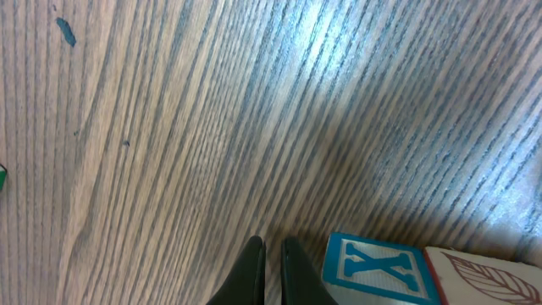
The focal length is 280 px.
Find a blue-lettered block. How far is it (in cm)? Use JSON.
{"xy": [375, 272], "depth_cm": 7.9}
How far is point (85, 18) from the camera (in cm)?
11.5
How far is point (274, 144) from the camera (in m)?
0.10
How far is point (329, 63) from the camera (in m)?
0.09
